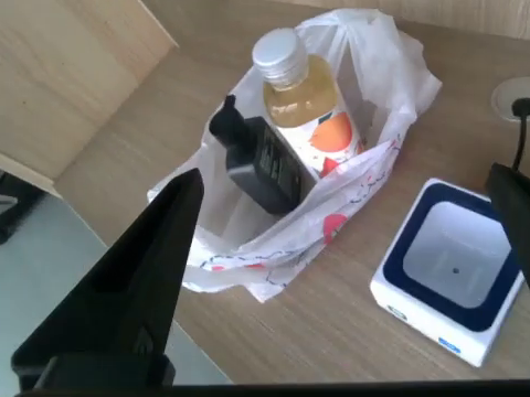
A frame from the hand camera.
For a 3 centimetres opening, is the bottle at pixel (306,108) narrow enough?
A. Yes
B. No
B
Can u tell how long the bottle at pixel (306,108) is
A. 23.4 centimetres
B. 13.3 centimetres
B
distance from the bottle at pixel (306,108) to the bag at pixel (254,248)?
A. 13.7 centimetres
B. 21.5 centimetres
A
